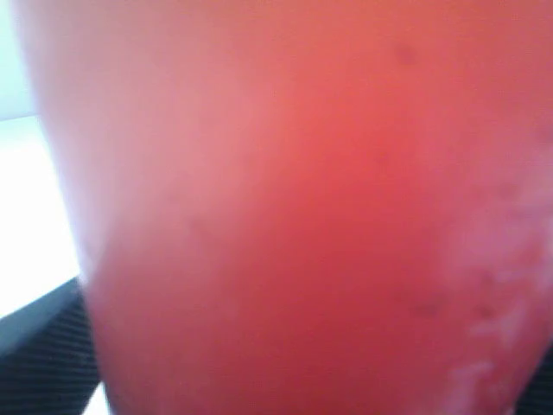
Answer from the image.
Prompt: Quick one: depth of the surface at (41,245), in cm? Return JSON.
Response: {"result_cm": 18.6}

Prompt: Depth check: which is nearer the camera, the surface at (16,269) or the surface at (53,215)? Return JSON.
Response: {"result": "surface at (16,269)"}

Prompt: Q: distance between the surface at (15,199) and the surface at (53,215), in cm? Return JSON.
Response: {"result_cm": 2.5}

Prompt: How far from the surface at (68,273) is the surface at (25,178), in cm? Return JSON.
Response: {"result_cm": 8.7}

Prompt: What depth would a depth sensor at the camera report for the surface at (68,273), in cm? Return JSON.
Response: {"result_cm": 17.3}

Prompt: What is the distance between the surface at (41,245) and the surface at (16,269), measured point to point, in cm? Return JSON.
Response: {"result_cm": 1.6}

Prompt: Give the depth of the surface at (25,178) relative to the camera. Answer in cm. Return JSON.
Response: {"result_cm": 23.0}

Prompt: What distance is the surface at (15,199) from the camera at, in cm? Return JSON.
Response: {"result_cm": 21.3}

